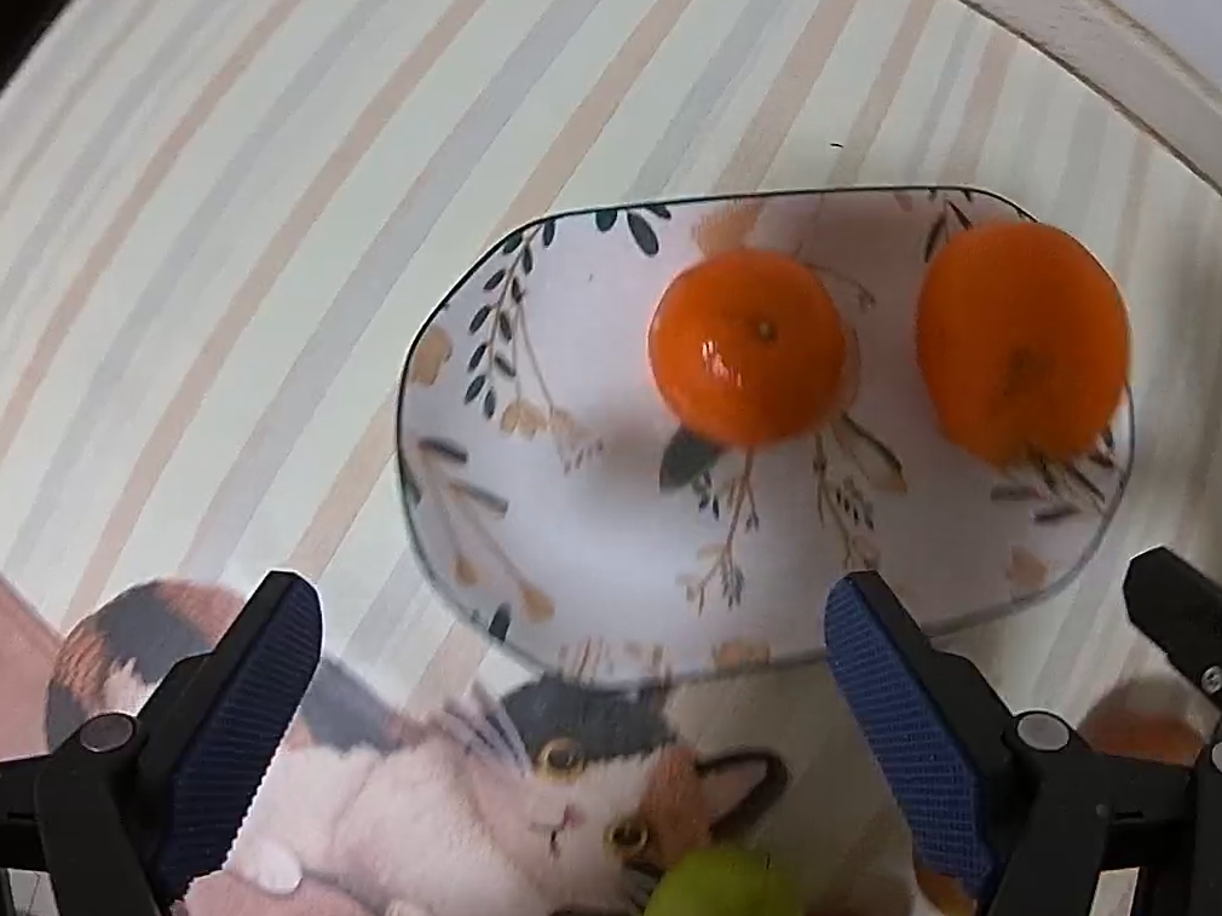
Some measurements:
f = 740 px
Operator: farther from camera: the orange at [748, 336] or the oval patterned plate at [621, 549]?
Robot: Farther: the oval patterned plate
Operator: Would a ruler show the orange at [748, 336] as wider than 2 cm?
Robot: Yes
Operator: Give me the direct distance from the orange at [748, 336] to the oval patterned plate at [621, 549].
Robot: Estimated: 8.6 cm.
